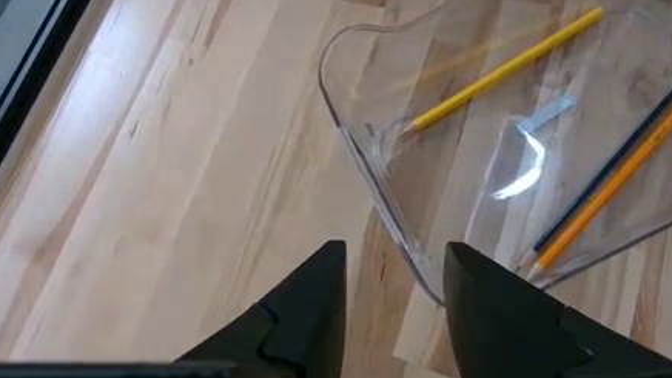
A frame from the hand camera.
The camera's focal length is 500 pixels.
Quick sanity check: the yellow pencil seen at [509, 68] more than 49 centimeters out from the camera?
No.
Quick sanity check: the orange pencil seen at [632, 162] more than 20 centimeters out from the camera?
Yes.
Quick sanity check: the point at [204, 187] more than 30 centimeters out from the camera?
Yes.
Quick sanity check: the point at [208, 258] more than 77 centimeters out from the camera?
No.
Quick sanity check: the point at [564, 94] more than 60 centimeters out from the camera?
No.
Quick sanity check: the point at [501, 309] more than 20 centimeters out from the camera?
No.
